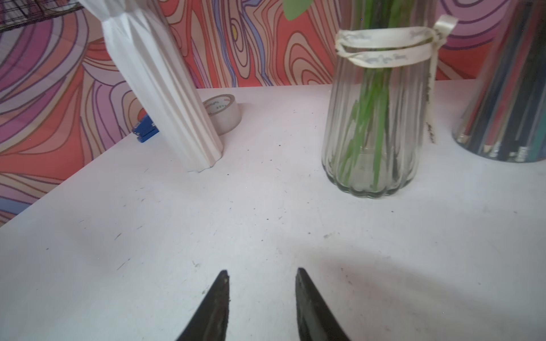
depth order the spot at pixel (x=426, y=198) vs the spot at pixel (x=248, y=140) - farther = spot at pixel (x=248, y=140)
the spot at pixel (x=91, y=95) distance from the spot at pixel (x=329, y=124) (centimeters) = 64.2
greater camera distance (the spot at pixel (x=48, y=293), the spot at pixel (x=317, y=268)) = spot at pixel (x=48, y=293)
the spot at pixel (x=91, y=95) depth from viewpoint (centimeters) = 52.1
